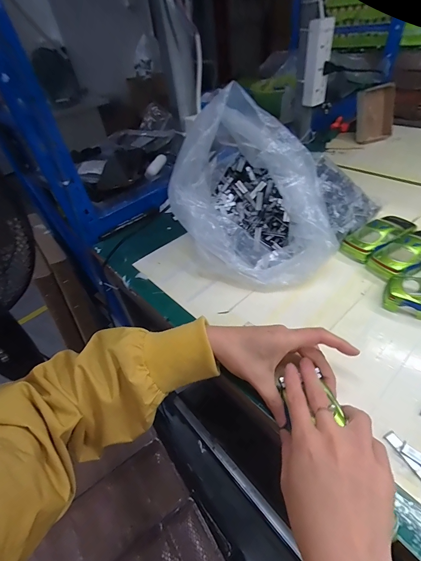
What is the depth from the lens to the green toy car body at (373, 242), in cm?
45.4
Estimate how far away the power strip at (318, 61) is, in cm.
65.4
